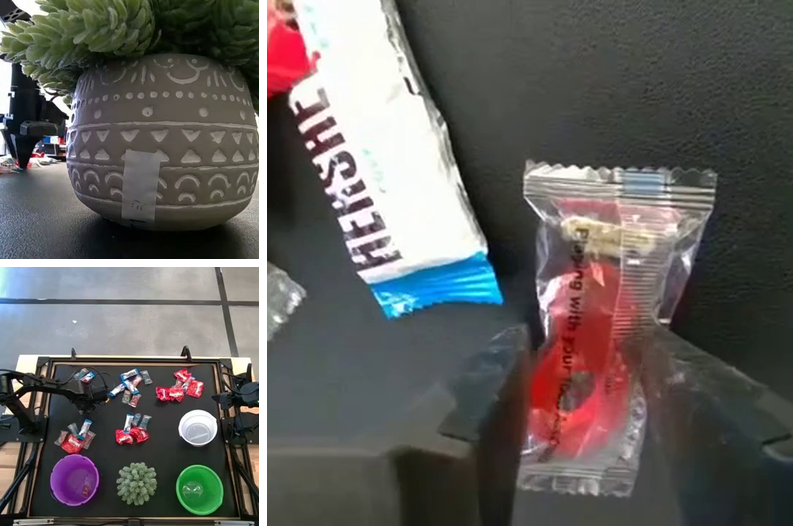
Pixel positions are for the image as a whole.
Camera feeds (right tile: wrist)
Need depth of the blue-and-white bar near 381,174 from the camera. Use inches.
Somewhere near 3.4 in.

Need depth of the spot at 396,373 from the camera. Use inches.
Somewhere near 4.3 in.

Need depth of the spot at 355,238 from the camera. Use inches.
Somewhere near 3.7 in.

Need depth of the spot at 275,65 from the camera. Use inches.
Somewhere near 3.3 in.

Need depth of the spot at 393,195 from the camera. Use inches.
Somewhere near 3.4 in.

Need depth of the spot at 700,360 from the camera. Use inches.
Somewhere near 3.3 in.

